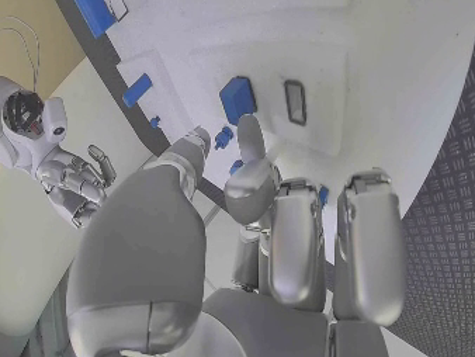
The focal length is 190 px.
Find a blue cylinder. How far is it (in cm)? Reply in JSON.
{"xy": [144, 82], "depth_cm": 19.6}
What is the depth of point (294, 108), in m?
0.101
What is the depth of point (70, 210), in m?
0.244
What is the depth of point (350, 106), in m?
0.080
